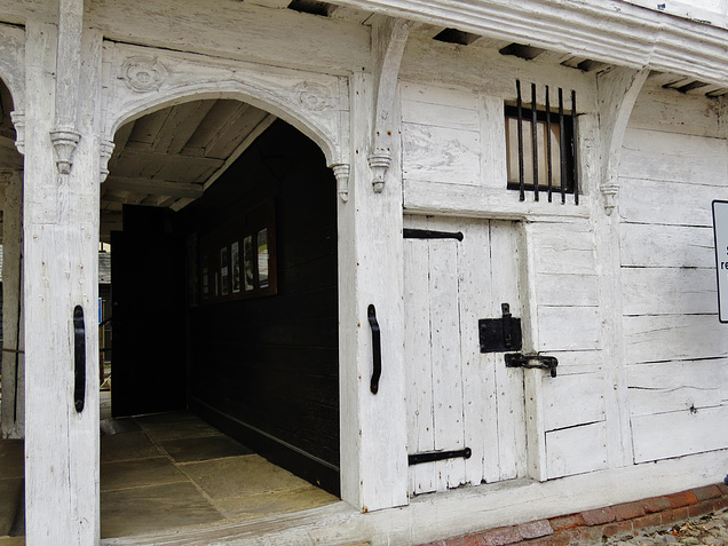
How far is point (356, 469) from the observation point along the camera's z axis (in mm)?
3400

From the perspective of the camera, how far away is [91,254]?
288 cm

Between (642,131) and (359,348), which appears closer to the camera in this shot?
(359,348)

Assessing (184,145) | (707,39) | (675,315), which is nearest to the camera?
(707,39)

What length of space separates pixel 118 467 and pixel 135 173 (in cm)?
290

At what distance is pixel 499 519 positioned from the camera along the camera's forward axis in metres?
3.69

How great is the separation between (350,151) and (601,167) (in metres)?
1.79

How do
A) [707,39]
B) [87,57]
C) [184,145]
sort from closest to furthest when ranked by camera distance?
[87,57] → [707,39] → [184,145]

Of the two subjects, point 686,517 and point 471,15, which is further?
point 686,517

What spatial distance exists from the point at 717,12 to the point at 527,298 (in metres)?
2.07

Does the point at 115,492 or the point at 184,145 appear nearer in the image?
the point at 115,492

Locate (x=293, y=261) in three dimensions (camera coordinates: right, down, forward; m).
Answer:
(-0.50, -0.08, 4.47)

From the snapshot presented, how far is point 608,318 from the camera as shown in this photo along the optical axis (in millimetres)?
4129

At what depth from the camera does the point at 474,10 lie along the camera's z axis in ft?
10.4

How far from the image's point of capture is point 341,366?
3.59 metres

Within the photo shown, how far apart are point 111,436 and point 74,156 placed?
3.95 metres

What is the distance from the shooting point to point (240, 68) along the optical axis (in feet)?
10.8

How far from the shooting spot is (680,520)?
4156 mm

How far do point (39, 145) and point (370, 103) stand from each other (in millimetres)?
1688

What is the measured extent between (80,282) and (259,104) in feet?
4.31

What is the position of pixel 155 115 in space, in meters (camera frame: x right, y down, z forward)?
(-1.55, -1.17, 4.72)

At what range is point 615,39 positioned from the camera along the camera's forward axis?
3.51 m

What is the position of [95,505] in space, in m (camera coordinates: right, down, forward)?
(-1.19, 1.03, 2.81)
